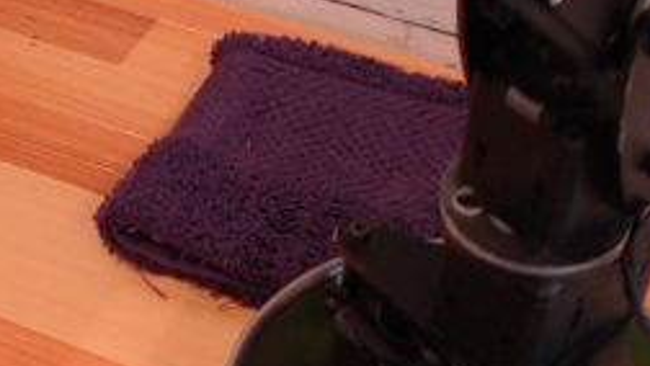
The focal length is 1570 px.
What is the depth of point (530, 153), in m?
0.31
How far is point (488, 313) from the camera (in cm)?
34.5
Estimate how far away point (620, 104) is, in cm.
30.3
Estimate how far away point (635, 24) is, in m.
0.27
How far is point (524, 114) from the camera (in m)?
0.31
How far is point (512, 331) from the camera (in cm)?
34.1
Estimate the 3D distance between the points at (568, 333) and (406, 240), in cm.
5.3
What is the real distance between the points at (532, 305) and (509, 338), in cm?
1.4
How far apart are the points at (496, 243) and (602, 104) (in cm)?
3.7
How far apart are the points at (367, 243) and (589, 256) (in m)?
0.08
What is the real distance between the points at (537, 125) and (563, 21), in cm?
4.8
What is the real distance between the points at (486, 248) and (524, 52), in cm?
4.1
